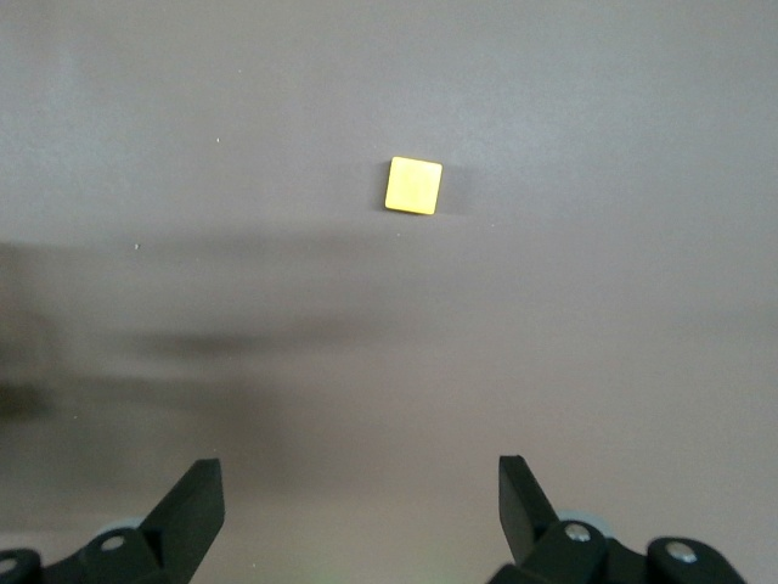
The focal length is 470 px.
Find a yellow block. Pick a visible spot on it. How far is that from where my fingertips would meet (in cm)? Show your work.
Where the fingertips would meet: pixel (360, 465), depth ≈ 16.4 cm
Yellow block: pixel (415, 179), depth ≈ 46.7 cm
Forward = object depth − fingertip depth = 46.7 − 16.4 = 30.3 cm
Right of the fingertips ≈ 3.4 cm
Down from the fingertips ≈ -17.3 cm
Total distance = √(forward² + right² + down²) = √(30.3² + 3.4² + (-17.3)²) = 35.1 cm
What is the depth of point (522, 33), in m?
0.473
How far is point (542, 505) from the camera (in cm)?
11.6
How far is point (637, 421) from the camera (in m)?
0.569
